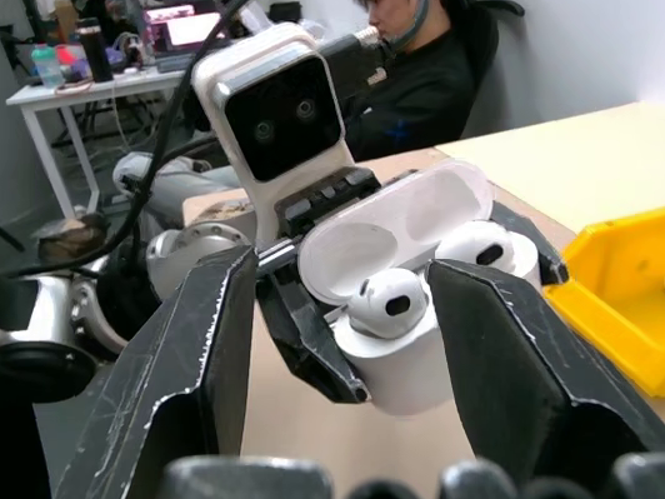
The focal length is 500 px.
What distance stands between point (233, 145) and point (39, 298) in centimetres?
21.6

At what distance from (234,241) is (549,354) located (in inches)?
8.93

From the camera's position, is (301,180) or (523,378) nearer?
(523,378)

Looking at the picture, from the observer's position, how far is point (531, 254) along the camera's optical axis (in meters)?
0.125

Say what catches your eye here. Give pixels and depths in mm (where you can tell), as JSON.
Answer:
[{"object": "person", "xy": [416, 58]}, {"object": "case", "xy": [416, 358], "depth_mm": 124}]

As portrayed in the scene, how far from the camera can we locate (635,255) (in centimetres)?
40.2

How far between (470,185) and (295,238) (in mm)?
68

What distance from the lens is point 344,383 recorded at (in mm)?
126

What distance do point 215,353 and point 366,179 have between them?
0.140m

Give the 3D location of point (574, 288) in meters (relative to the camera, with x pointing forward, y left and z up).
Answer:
(0.365, -0.175, -0.028)

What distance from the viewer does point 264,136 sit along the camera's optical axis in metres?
0.178

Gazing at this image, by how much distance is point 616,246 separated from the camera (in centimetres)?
39.3

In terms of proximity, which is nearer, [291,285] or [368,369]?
[368,369]

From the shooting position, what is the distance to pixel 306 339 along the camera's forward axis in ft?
0.448

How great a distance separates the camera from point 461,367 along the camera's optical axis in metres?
0.086

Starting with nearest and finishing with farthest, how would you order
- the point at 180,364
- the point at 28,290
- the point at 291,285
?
the point at 180,364 < the point at 291,285 < the point at 28,290

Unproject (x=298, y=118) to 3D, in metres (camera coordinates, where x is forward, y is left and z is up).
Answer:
(0.180, 0.013, 0.048)

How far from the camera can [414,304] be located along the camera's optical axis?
12.2 centimetres
